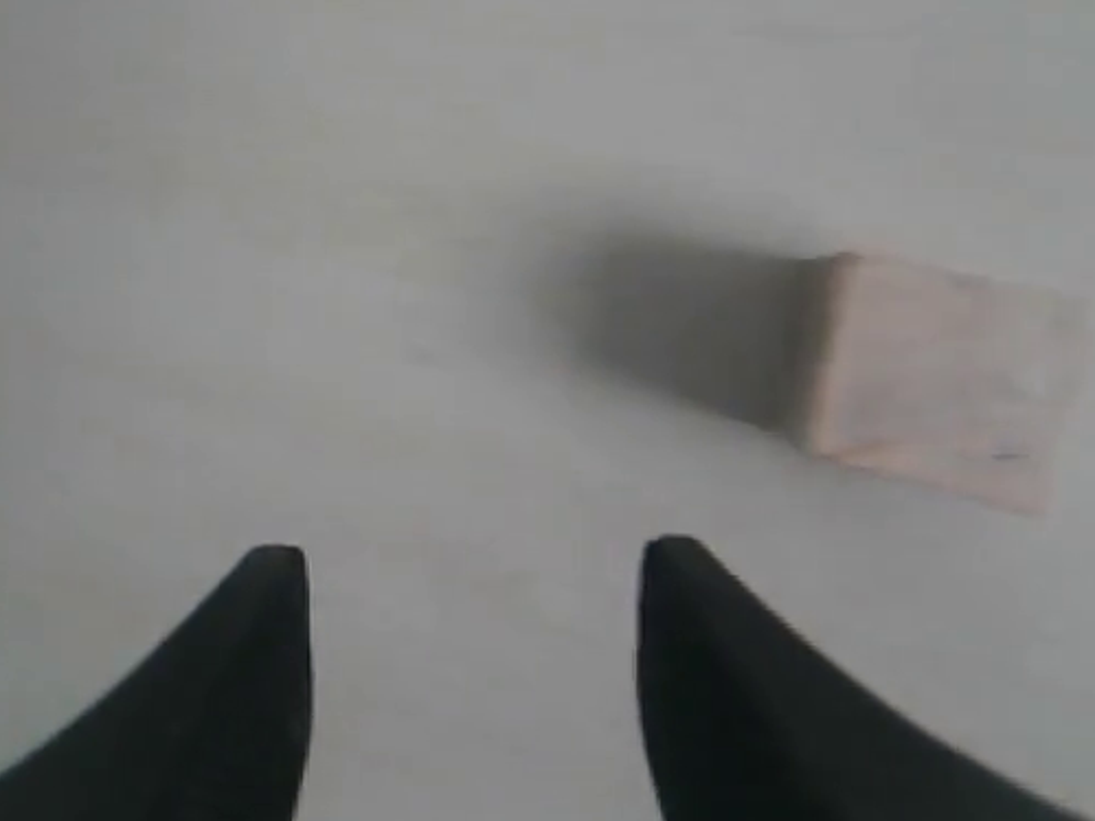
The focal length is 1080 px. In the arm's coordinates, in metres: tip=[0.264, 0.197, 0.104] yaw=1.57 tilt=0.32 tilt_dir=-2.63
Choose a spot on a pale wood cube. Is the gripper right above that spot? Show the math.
Pale wood cube: pixel (944, 374)
Spot straight below the gripper: (548, 429)
Offset right in the image: about 0.071 m
Offset up in the image: about 0.020 m
Image right, in the arm's axes = (cos(yaw), sin(yaw)) = (cos(1.57), sin(1.57)) = (0.001, 1.000)
Image up, in the arm's axes = (-sin(yaw), cos(yaw)) = (-1.000, 0.001)
Move = offset right * image right + offset up * image up = 0.071 * (0.001, 1.000) + 0.020 * (-1.000, 0.001) = (-0.020, 0.071) m
New position = tip + move = (0.264, 0.197) + (-0.020, 0.071) = (0.244, 0.268) m
Distance to move = sqrt((-0.020)^2 + 0.071^2) = 0.074 m
Lined up (within 0.02 m)? 0.074 >= 0.02, so no
